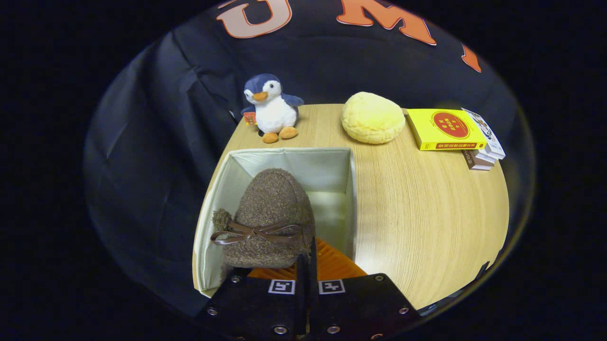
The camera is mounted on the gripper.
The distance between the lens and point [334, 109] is 49.0 cm.
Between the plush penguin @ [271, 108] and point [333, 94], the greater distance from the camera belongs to point [333, 94].
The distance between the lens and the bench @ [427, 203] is 28.8 cm.
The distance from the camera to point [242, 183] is 25.5 cm.
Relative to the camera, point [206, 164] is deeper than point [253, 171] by 46.5 cm.
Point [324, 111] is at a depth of 49.4 cm.
